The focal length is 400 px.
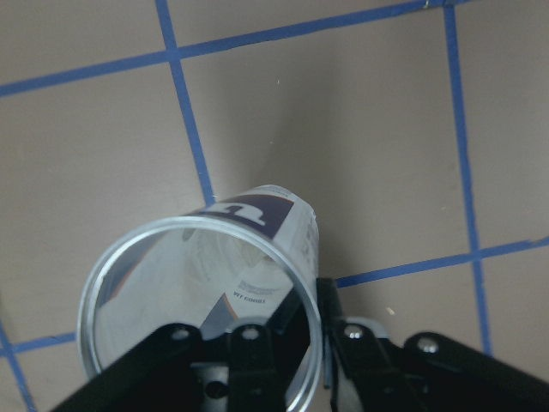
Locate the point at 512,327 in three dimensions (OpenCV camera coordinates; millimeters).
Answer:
(246, 131, 426)

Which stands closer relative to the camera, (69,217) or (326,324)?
(326,324)

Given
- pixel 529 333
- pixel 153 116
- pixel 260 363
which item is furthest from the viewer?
pixel 529 333

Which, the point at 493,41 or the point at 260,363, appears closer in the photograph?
the point at 260,363

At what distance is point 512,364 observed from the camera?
1.427 feet

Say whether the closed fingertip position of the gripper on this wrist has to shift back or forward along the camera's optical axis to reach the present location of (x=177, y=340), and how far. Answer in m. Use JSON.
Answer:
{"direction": "back", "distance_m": 0.054}

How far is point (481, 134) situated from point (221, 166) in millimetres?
248

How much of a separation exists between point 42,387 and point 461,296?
0.433 metres

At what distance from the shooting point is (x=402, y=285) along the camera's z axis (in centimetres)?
40.6

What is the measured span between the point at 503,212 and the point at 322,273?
190mm

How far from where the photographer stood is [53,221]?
364 mm

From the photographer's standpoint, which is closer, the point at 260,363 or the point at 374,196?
the point at 260,363

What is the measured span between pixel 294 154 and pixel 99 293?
0.238 m

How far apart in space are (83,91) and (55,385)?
0.288 metres

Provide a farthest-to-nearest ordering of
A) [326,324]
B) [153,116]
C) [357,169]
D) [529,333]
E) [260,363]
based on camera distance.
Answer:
[529,333] > [357,169] > [153,116] > [326,324] > [260,363]

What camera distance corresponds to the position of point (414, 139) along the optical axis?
378 mm

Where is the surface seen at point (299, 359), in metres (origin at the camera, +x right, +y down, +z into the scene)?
(0.006, 0.047, 0.123)

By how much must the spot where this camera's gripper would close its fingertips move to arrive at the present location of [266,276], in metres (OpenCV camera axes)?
(-0.020, 0.004, 0.076)

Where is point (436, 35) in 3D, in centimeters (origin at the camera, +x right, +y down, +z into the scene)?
(13.9, -15.2, 36.1)

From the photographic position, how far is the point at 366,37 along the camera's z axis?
356 mm

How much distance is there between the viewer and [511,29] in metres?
0.366

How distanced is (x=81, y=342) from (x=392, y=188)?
30.0 centimetres

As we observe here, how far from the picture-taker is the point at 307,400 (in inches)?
5.42

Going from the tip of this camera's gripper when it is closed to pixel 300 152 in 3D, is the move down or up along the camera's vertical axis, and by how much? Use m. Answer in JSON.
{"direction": "up", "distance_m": 0.087}

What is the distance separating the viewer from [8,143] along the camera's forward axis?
1.140 ft

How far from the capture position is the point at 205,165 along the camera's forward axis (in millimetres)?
366

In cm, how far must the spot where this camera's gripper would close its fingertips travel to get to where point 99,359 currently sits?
8.9
